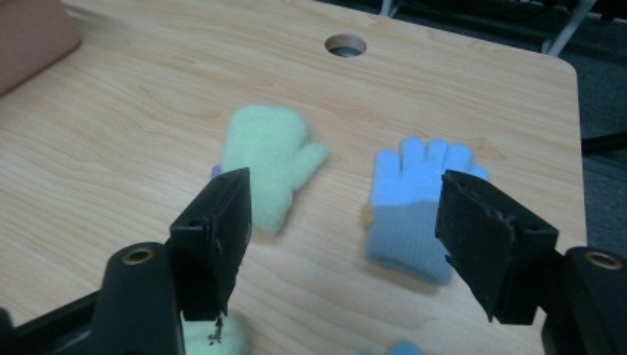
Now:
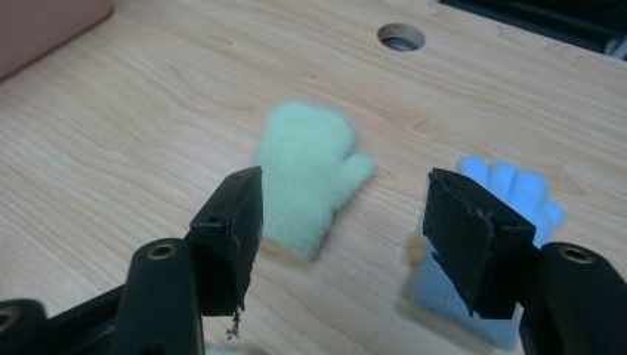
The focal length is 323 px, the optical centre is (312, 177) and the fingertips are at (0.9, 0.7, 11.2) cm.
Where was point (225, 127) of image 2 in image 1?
[194, 133]
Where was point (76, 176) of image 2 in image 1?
[57, 188]
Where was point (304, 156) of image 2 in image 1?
[264, 148]
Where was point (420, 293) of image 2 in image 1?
[370, 247]
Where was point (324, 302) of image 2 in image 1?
[292, 268]
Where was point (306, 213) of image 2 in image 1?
[269, 194]
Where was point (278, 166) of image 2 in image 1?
[243, 159]
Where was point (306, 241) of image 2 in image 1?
[271, 217]
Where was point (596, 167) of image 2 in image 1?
[514, 137]
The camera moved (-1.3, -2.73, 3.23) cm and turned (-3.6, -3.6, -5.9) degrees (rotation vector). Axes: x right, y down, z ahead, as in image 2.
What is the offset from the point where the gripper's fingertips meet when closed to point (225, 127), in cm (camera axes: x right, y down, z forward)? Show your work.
Same point in image 1: (194, 133)
Lens distortion: small
With the camera's turn undone = (194, 133) rotated by (3.6, 3.6, 5.9) degrees = (221, 102)
Disparity in y = 102 - 127 = -25 px
Pixels from centre = 102 - 177 = -75 px
Depth = (focal length * move down - pixels from centre * move ahead) / disparity = (323 * (-2.73) - (-75) * 3.23) / (-25) = (-881.79 - (-242.25)) / (-25) = -639.54 / (-25) = 25.6 cm
Right of the camera = (x - centre x) * depth / focal length = (225 - 312) * 25.6 / 323 = -6.9 cm
Down from the camera = (y - centre y) * depth / focal length = (127 - 177) * 25.6 / 323 = -4.0 cm
Offset = (right, down, depth) - fingertips = (-6.9, -4.0, 25.6) - (0.9, 0.7, 11.2) = (-7.8, -4.7, 14.4) cm
If I closed now, would that point be between the fingertips? no
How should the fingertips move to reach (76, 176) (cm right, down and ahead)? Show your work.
Same point in image 1: (57, 188)
Lens distortion: small
With the camera's turn undone = (57, 188) rotated by (3.6, 3.6, 5.9) degrees = (89, 144)
Disparity in y = 144 - 176 = -32 px
Pixels from centre = 144 - 177 = -33 px
Depth = (focal length * move down - pixels from centre * move ahead) / disparity = (323 * (-2.73) - (-33) * 3.23) / (-32) = (-881.79 - (-106.59)) / (-32) = -775.2 / (-32) = 24.2 cm
Right of the camera: about -18.0 cm
Down from the camera: about 0.0 cm
Offset = (right, down, depth) - fingertips = (-18.0, 0.0, 24.2) - (0.9, 0.7, 11.2) = (-18.9, -0.7, 13.0) cm
If I closed now, would that point be between the fingertips? no
